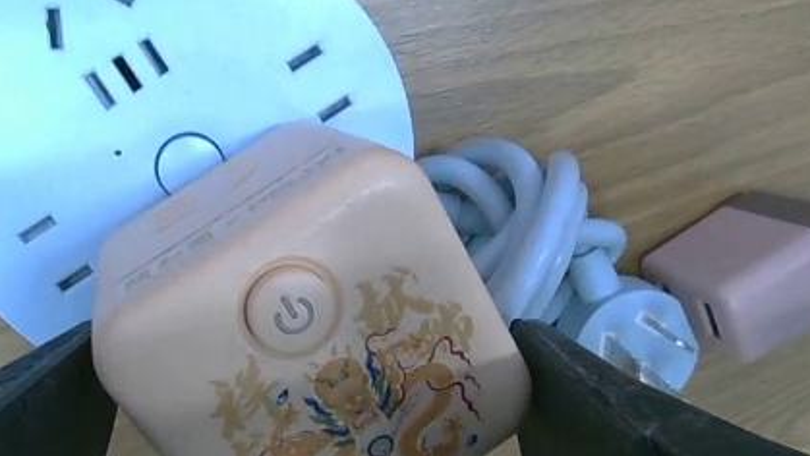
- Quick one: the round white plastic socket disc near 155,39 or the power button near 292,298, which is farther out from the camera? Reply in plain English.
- Of the two, the power button near 292,298 and the round white plastic socket disc near 155,39, the farther is the round white plastic socket disc.
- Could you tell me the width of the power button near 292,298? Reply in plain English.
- Width-wise, the power button near 292,298 comes in at 1.4 centimetres.
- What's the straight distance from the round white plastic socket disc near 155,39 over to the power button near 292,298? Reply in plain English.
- The distance separating the round white plastic socket disc near 155,39 and the power button near 292,298 is roughly 6.8 centimetres.
